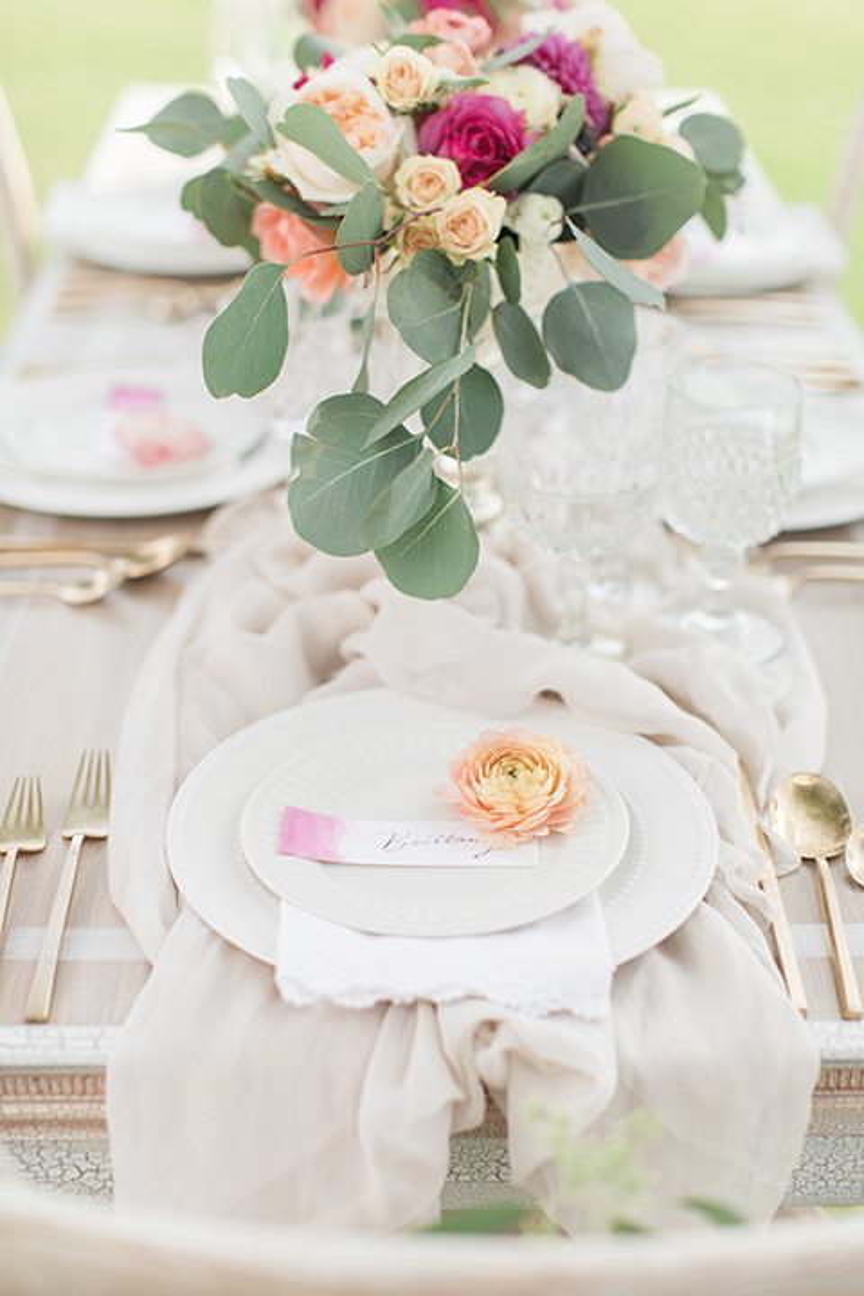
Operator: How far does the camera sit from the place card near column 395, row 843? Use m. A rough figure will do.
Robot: Estimated at 0.87 metres.
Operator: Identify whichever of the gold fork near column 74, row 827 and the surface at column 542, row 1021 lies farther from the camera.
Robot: The gold fork near column 74, row 827 is the farther one.
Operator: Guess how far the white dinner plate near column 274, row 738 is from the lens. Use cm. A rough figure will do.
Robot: Around 95 centimetres.
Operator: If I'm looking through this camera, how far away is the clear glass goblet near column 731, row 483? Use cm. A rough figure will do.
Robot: The clear glass goblet near column 731, row 483 sits about 105 centimetres away.
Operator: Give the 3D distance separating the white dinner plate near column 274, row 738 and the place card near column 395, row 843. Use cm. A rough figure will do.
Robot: Roughly 11 centimetres.
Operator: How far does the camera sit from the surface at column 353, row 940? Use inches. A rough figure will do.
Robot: Roughly 32 inches.
